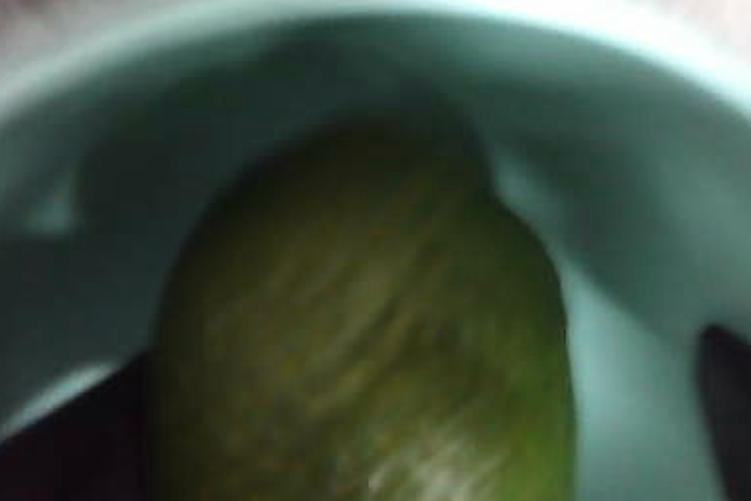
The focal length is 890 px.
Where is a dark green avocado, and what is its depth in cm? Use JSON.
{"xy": [365, 395], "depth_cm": 8.4}
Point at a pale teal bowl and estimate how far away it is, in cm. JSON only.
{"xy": [395, 2], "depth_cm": 12.3}
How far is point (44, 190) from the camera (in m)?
0.120
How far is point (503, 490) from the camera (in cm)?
8.5
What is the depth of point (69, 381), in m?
0.132
